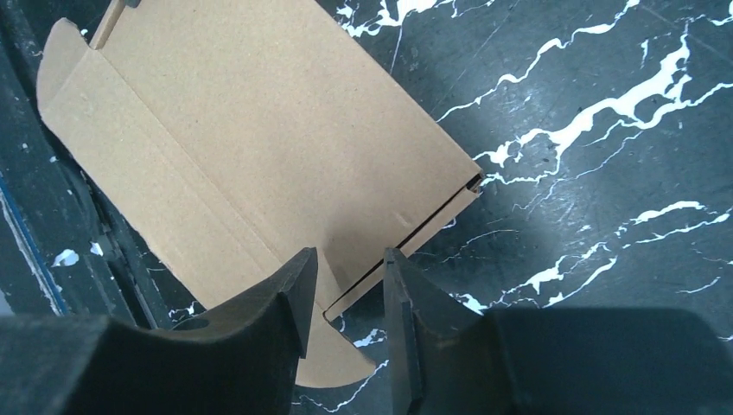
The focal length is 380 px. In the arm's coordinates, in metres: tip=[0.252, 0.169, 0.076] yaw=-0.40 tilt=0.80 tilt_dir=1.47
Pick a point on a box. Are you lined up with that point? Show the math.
Box: pixel (251, 147)
Spot straight below the gripper: (357, 248)
Gap right in the picture ≈ -0.049 m
Gap up in the picture ≈ 0.044 m
Picture right, in the arm's axes = (cos(yaw), sin(yaw)) = (cos(-0.40), sin(-0.40)) = (0.921, -0.389)
Picture up, in the arm's axes = (-sin(yaw), cos(yaw)) = (0.389, 0.921)
Move = gap right × picture right + gap up × picture up = -0.049 × (0.921, -0.389) + 0.044 × (0.389, 0.921) = (-0.028, 0.060) m
New position = tip + move = (0.252, 0.169) + (-0.028, 0.060) = (0.224, 0.229) m
Length of the move = √((-0.028)² + 0.060²) = 0.066 m
Lined up (within 0.02 m)? 0.066 ≥ 0.02, so no
